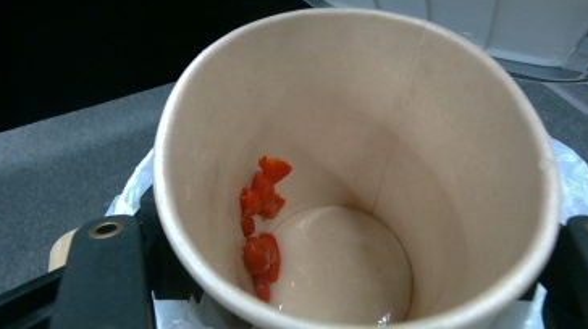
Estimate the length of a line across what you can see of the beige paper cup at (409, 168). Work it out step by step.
Physical size ~ 8.0 cm
Edges: (155, 168), (554, 168)
Size in pixels = 554 - 155 = 399 px
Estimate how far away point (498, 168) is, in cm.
8.5
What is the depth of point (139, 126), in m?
1.425
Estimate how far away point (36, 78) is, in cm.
108.1
